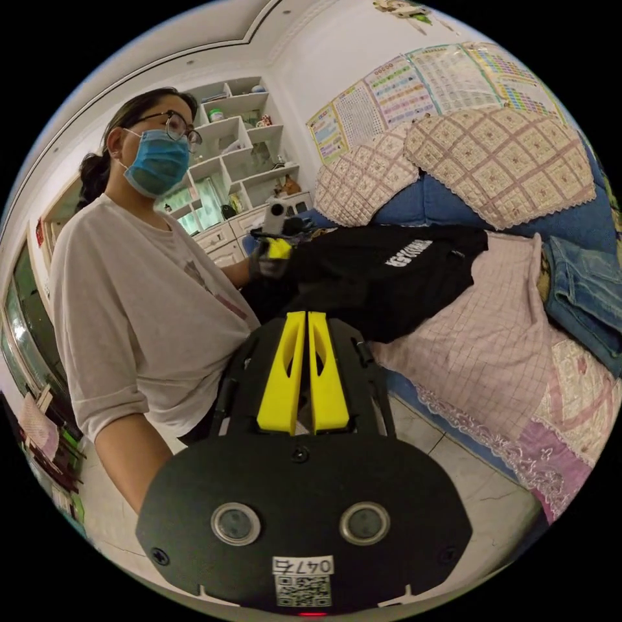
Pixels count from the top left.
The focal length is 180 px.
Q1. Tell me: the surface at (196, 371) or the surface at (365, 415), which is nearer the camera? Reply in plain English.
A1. Going with the surface at (365, 415).

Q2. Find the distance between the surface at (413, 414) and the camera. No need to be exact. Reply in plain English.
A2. It's about 63 cm away.

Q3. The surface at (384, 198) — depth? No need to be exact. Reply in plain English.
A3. Maybe 94 cm.

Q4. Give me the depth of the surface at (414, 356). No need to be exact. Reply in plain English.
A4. Roughly 37 cm from the viewpoint.

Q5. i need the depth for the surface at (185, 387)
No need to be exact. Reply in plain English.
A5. About 38 cm from the camera.

